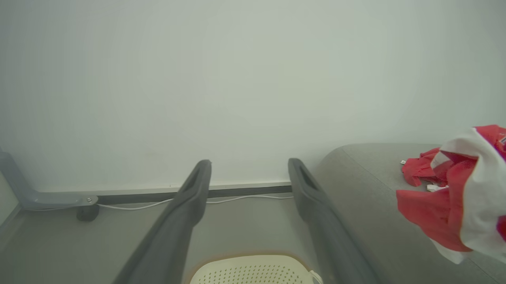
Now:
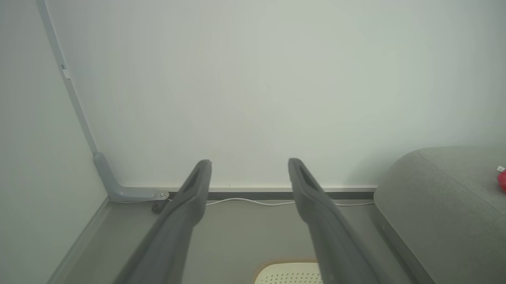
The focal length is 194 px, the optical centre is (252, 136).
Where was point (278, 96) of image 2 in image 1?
[218, 94]
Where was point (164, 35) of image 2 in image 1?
[87, 19]
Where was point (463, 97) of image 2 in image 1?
[379, 102]
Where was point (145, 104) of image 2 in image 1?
[64, 96]
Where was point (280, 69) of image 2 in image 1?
[219, 66]
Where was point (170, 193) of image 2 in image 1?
[99, 197]
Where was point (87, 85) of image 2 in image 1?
out of view
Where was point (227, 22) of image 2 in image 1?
[161, 12]
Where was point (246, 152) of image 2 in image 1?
[186, 150]
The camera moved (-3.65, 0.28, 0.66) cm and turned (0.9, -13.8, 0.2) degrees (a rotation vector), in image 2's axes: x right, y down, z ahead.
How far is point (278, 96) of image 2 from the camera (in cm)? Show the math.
Same point in image 1: (218, 94)
Lens distortion: small
With the camera's turn undone = (218, 94) rotated by (-0.9, 13.8, -0.2) degrees = (265, 98)
Shift in x = 265 - 278 = -13 px
Pixels from centre = 265 - 252 = 13 px
Depth = (focal length × move right - pixels from centre × move ahead) / shift = (194 × (-3.65) - 13 × 0.66) / (-13) = (-708.1 - 8.58) / (-13) = -716.68 / (-13) = 55.1 cm
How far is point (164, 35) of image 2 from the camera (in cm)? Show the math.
Same point in image 1: (87, 19)
Lens distortion: too large to triangulate
Estimated depth ≈ 45.6 cm
